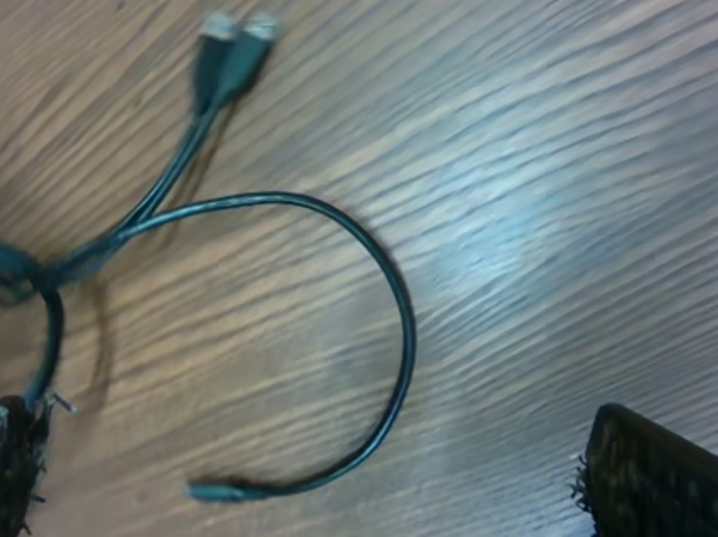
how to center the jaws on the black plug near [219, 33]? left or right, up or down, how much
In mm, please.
51 millimetres to the left and 46 millimetres up.
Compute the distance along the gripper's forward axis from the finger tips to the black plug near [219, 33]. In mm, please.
Close to 207 millimetres.
